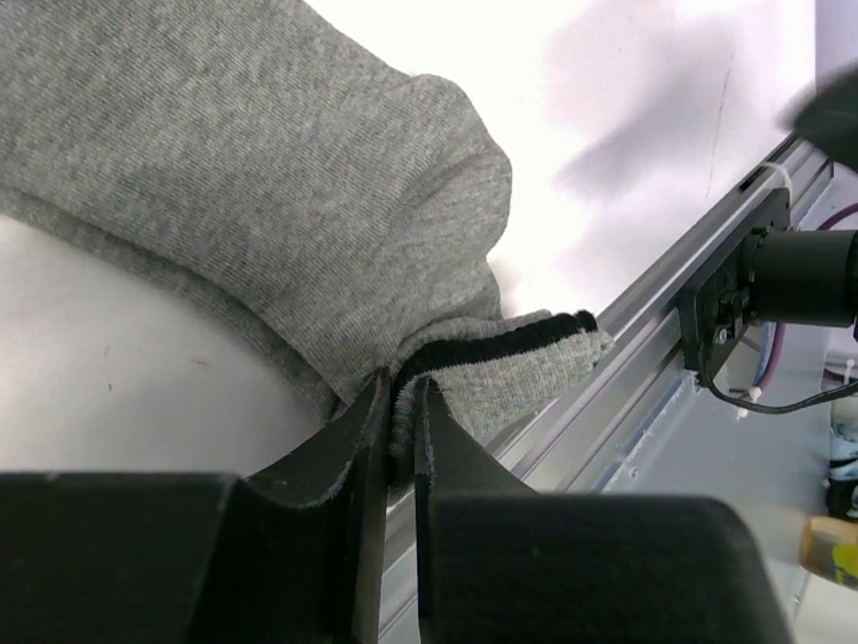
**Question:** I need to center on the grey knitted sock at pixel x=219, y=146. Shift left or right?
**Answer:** Should be left.

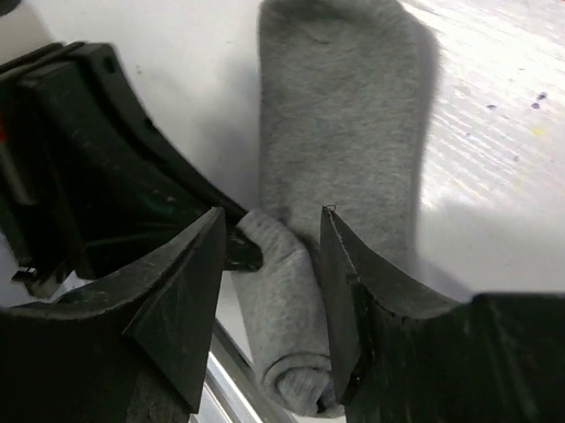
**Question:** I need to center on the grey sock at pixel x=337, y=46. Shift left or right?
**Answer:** Should be right.

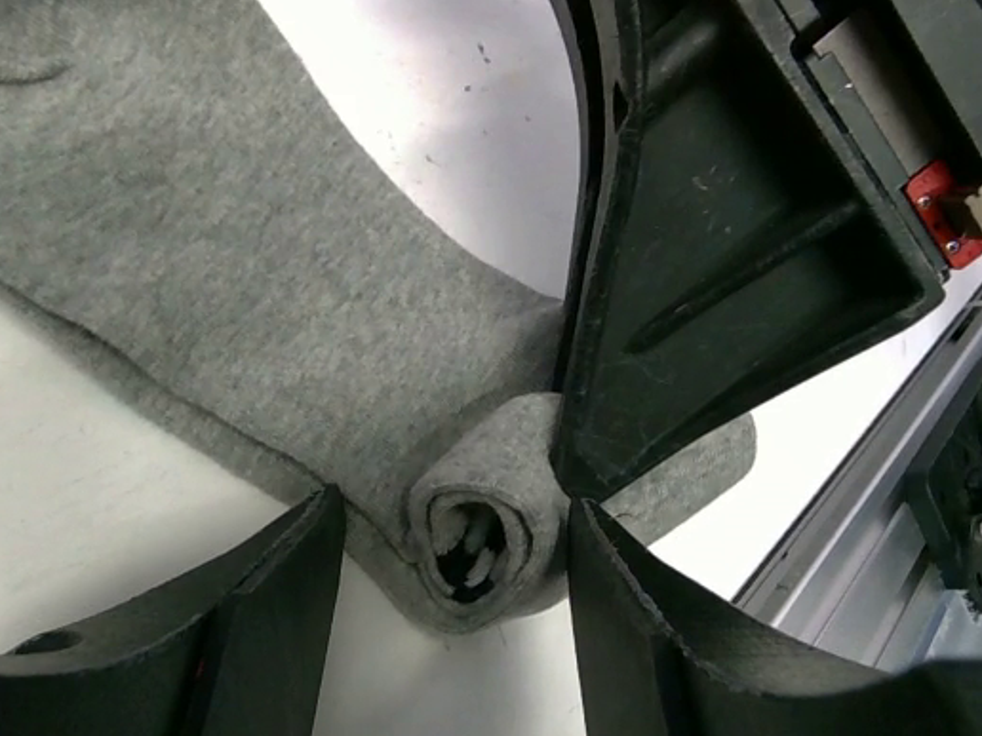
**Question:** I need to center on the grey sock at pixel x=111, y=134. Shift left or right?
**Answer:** Should be left.

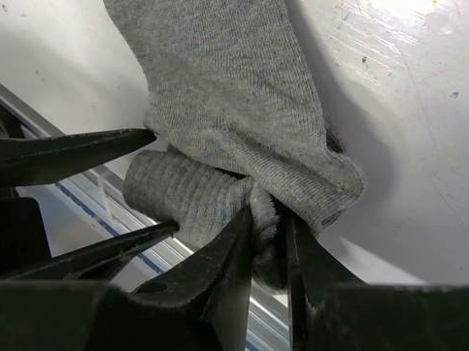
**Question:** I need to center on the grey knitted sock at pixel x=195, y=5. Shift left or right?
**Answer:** Should be left.

